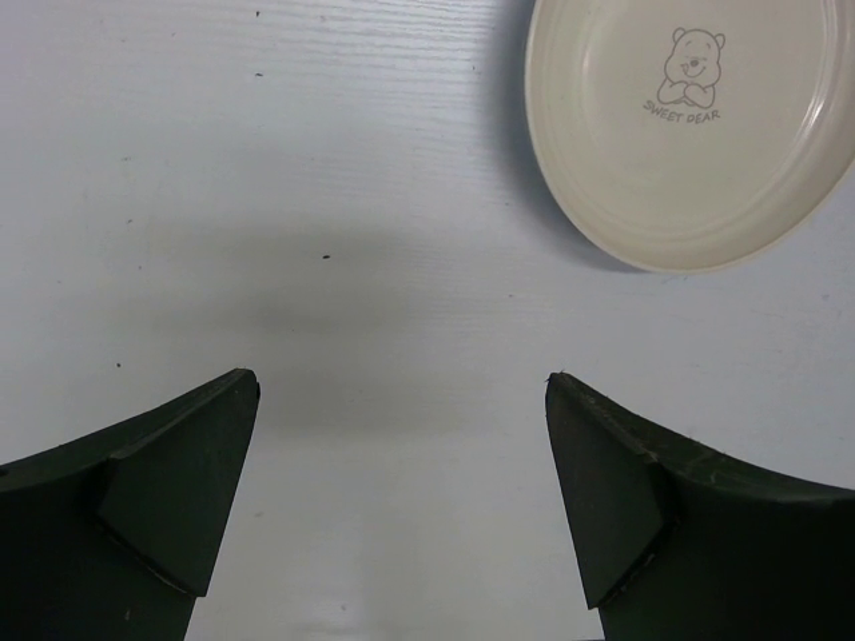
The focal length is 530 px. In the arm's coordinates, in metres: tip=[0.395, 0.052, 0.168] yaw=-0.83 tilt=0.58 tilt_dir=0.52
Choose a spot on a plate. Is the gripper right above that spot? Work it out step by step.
Plate: at (692, 120)
Spot straight below the gripper: (371, 268)
Offset right in the image ≈ 0.171 m
Offset up in the image ≈ 0.078 m
Image right, in the arm's axes = (cos(yaw), sin(yaw)) = (cos(-0.83), sin(-0.83)) = (0.675, -0.738)
Image up, in the arm's axes = (-sin(yaw), cos(yaw)) = (0.738, 0.675)
Move = offset right × image right + offset up × image up = 0.171 × (0.675, -0.738) + 0.078 × (0.738, 0.675) = (0.173, -0.074) m
New position = tip + move = (0.395, 0.052) + (0.173, -0.074) = (0.568, -0.022) m
Distance to move = √(0.173² + (-0.074)²) = 0.188 m
Lined up (within 0.02 m)? 0.188 ≥ 0.02, so no
